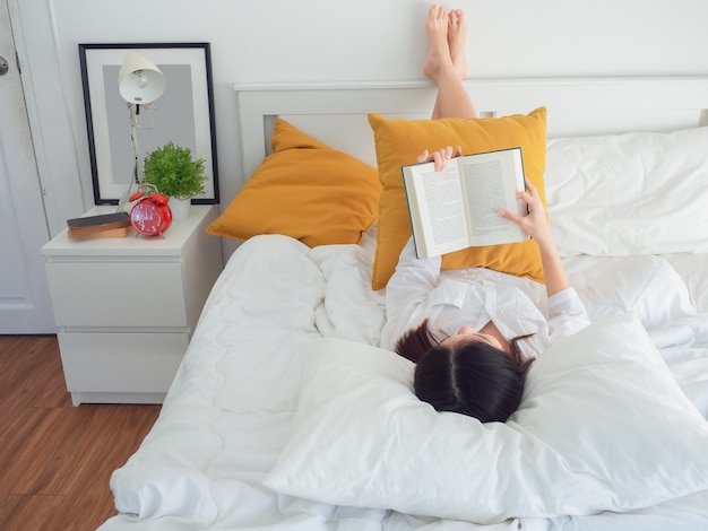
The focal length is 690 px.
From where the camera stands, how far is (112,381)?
6.82 feet

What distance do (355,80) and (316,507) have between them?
1520 millimetres

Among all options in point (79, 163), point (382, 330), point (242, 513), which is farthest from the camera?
point (79, 163)

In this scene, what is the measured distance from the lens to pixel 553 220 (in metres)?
1.93

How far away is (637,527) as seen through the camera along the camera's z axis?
34.9 inches

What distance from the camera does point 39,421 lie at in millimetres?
2035

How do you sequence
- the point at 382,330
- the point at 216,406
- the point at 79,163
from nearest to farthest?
1. the point at 216,406
2. the point at 382,330
3. the point at 79,163

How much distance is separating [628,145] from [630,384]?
1269 millimetres

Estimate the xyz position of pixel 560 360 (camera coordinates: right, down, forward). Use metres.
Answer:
(0.34, 0.16, 1.12)

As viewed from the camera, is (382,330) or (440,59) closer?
(382,330)

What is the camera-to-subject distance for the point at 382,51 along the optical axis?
214cm

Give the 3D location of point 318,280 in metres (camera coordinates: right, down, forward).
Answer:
(-0.09, 0.04, 1.76)

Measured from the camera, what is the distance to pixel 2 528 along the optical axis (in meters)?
1.63

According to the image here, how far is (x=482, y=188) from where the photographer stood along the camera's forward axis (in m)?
1.56

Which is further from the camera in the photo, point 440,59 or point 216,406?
point 440,59

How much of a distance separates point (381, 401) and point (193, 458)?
33 centimetres

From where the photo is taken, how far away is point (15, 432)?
198cm

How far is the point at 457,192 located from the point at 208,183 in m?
1.01

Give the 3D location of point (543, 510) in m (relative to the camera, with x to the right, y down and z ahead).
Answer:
(0.25, 0.32, 0.90)

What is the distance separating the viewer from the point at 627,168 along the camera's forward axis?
200cm

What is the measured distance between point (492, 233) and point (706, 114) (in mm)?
1102

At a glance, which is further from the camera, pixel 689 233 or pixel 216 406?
pixel 689 233

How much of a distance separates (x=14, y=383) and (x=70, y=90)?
3.16 ft
